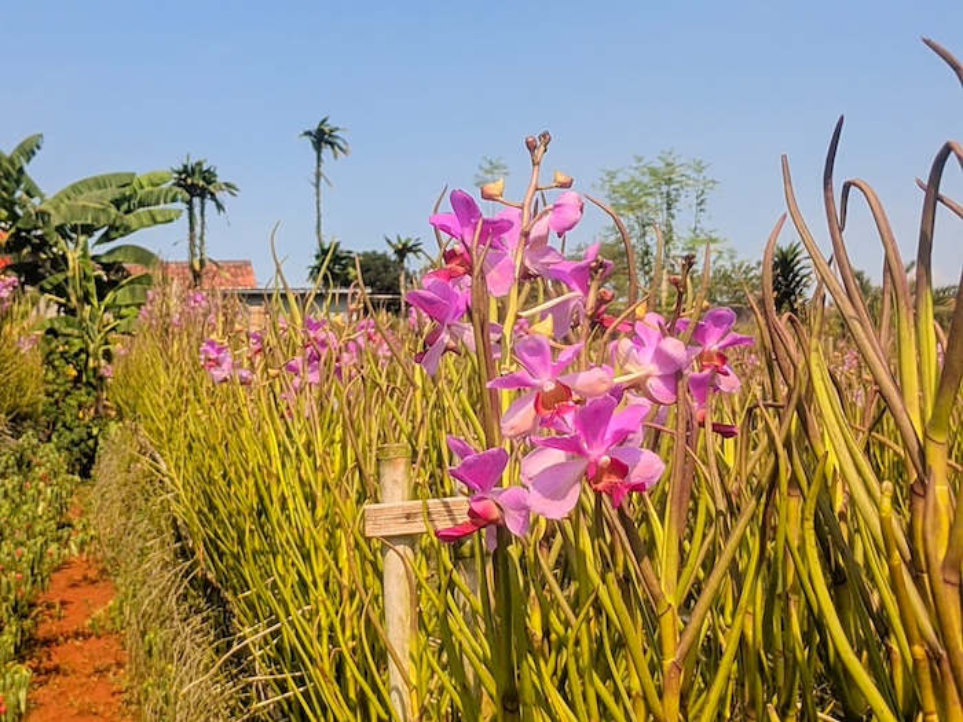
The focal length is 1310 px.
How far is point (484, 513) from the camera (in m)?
0.976
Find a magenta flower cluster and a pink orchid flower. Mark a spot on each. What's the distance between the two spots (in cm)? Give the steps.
Magenta flower cluster: pixel (556, 373), depth ~ 94.6 cm
Pink orchid flower: pixel (593, 460), depth ~ 91.7 cm
Gap in the image plane ~ 6.5 cm
Depth gap = 94.6 - 91.7 = 2.9 cm
Total distance = sqrt(gap in the image plane**2 + depth gap**2) = sqrt(6.5**2 + 2.9**2) = 7.1 cm
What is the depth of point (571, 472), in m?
0.921
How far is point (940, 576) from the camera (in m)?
0.853
